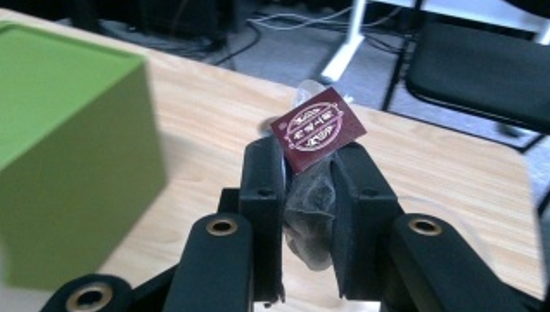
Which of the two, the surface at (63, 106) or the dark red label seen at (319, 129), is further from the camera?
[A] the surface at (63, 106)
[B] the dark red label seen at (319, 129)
A
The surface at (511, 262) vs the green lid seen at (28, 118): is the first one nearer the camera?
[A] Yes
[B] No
B
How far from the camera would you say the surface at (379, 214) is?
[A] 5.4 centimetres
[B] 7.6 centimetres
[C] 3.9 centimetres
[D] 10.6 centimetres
B
